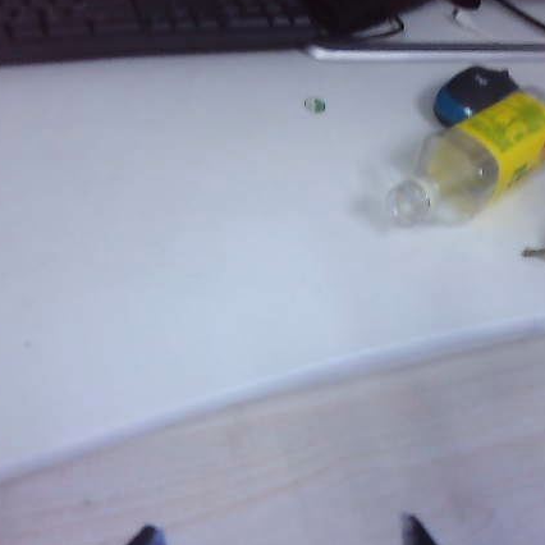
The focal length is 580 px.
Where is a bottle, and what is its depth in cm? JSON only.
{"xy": [472, 161], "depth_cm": 39.9}
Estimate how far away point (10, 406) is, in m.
0.29
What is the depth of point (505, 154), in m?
0.41
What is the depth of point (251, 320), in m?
0.35
